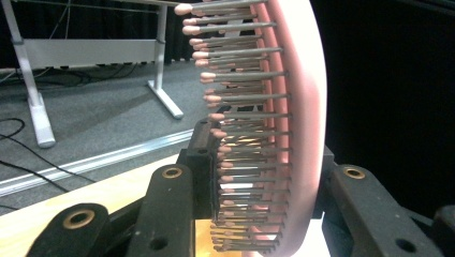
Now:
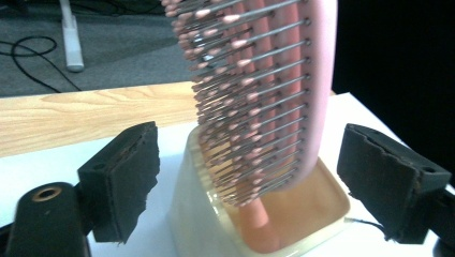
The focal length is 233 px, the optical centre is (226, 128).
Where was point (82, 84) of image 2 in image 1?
[55, 158]
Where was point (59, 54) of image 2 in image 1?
[28, 132]
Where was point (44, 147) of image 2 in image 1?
hidden
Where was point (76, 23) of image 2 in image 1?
[43, 99]
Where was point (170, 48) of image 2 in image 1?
[137, 108]
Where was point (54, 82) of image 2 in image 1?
[26, 163]
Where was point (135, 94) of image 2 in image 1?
[120, 182]
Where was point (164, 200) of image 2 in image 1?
out of view
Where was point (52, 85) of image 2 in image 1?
[24, 165]
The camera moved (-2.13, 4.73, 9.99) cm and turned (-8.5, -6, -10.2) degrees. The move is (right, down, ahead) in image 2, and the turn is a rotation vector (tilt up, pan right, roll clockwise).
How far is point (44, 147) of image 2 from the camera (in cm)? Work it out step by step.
In image 1: hidden, so can't triangulate
Depth by eye ≈ 22.8 cm
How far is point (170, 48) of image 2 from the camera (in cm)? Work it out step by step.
In image 1: (137, 108)
Lens distortion: small
With the camera's turn undone = (137, 108) rotated by (8.5, 6, 10.2) degrees = (170, 60)
Shift in y = 60 - 48 = 12 px
Pixels from centre = 60 - 128 = -68 px
Depth = (focal length × move down - pixels from centre × move ahead) / shift = (233 × 4.73 - (-68) × 9.99) / 12 = (1102.09 - (-679.32)) / 12 = 1781.41 / 12 = 148.5 cm
